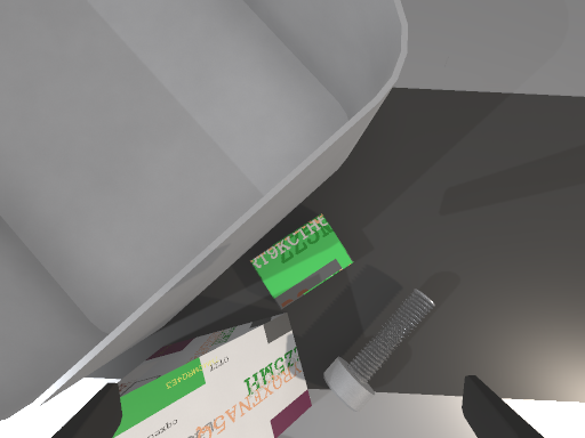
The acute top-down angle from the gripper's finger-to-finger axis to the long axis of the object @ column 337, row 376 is 46°.
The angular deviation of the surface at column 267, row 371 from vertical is 40°.
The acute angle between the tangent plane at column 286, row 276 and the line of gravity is 90°.
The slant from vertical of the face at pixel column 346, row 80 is 0°.
